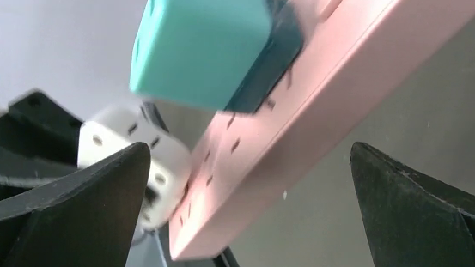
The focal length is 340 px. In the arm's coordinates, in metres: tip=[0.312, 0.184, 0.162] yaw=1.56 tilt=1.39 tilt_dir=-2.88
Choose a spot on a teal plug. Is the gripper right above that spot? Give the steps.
Teal plug: pixel (203, 36)
Spot straight below the gripper: (250, 148)
Gap right in the image ≈ 0.044 m (as if seen from straight overhead; perspective puts the point's pixel left of the landing spot)
Gap up in the image ≈ 0.017 m
Image right, in the arm's axes = (cos(yaw), sin(yaw)) = (cos(1.56), sin(1.56)) = (0.011, 1.000)
Image up, in the arm's axes = (-sin(yaw), cos(yaw)) = (-1.000, 0.011)
Move = gap right × image right + gap up × image up = 0.044 × (0.011, 1.000) + 0.017 × (-1.000, 0.011) = (-0.017, 0.044) m
Target = tip + move = (0.312, 0.184) + (-0.017, 0.044) = (0.295, 0.228) m
Distance to move = √((-0.017)² + 0.044²) = 0.047 m
Lined up (within 0.02 m)? 0.047 ≥ 0.02, so no
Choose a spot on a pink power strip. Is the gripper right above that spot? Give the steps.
Pink power strip: pixel (396, 6)
Spot straight below the gripper: (250, 148)
Gap right in the image ≈ 0.087 m
Gap up in the image ≈ 0.015 m
Image right, in the arm's axes = (cos(yaw), sin(yaw)) = (cos(1.56), sin(1.56)) = (0.011, 1.000)
Image up, in the arm's axes = (-sin(yaw), cos(yaw)) = (-1.000, 0.011)
Move = gap right × image right + gap up × image up = 0.087 × (0.011, 1.000) + 0.015 × (-1.000, 0.011) = (-0.014, 0.087) m
Target = tip + move = (0.312, 0.184) + (-0.014, 0.087) = (0.298, 0.271) m
Distance to move = √((-0.014)² + 0.087²) = 0.088 m
Lined up (within 0.02 m)? 0.088 ≥ 0.02, so no
